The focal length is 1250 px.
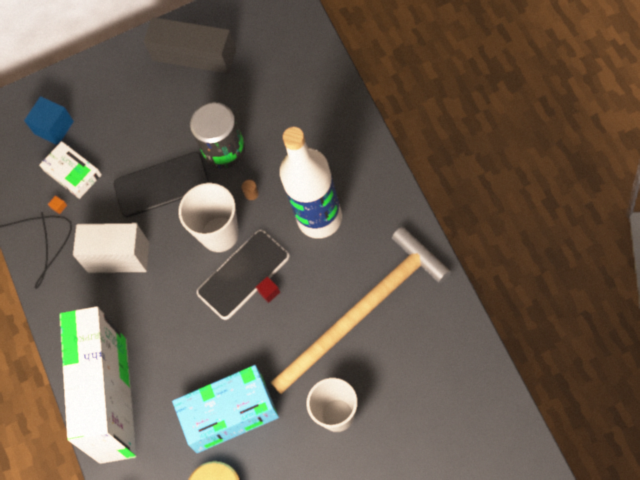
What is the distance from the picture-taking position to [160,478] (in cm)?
197.1

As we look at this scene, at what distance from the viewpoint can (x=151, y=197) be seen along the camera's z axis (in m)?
2.152

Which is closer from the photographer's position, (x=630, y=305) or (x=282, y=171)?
(x=282, y=171)

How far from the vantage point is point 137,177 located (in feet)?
7.119

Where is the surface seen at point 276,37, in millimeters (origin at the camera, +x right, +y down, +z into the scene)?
(-78, -364, 2251)

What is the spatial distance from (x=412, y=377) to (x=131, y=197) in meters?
0.581

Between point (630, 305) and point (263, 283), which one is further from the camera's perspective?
point (630, 305)

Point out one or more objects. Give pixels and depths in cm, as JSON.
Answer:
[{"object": "phone", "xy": [242, 274], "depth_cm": 207.6}, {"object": "bottle", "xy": [309, 187], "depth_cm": 191.5}]

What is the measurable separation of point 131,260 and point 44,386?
2.750 ft

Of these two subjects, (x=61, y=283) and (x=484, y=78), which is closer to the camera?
(x=61, y=283)

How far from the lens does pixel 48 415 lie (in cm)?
275.9

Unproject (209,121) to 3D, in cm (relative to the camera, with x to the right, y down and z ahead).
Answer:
(-18.3, -19.7, 207.7)

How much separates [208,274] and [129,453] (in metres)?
0.326

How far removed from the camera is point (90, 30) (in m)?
2.366

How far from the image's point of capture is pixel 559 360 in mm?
2658

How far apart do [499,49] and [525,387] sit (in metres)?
1.221

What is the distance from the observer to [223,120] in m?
2.074

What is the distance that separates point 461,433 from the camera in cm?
193.7
